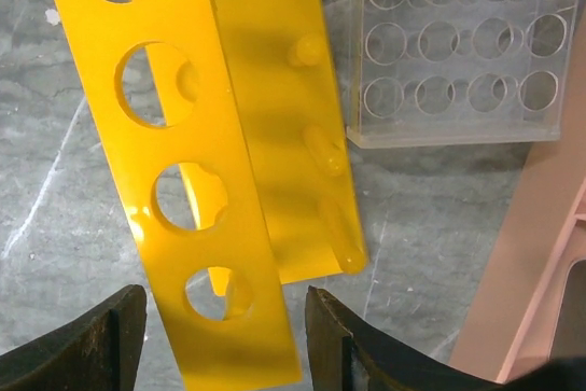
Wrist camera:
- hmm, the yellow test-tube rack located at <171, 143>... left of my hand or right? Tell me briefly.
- The yellow test-tube rack located at <171, 143>? left.
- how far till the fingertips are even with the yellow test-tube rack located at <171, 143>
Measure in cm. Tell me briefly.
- 1.9 cm.
